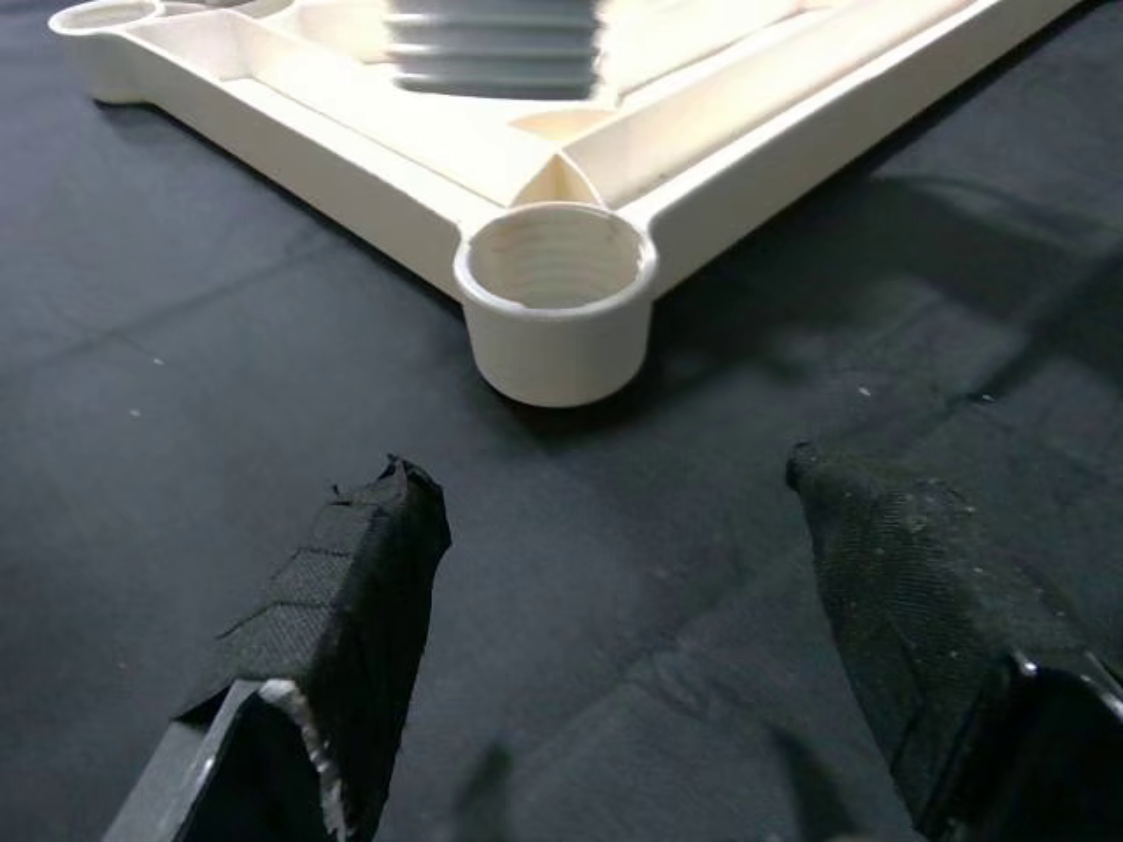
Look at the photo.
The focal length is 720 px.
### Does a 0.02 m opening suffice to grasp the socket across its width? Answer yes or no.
No

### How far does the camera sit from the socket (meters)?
The depth is 0.220 m.

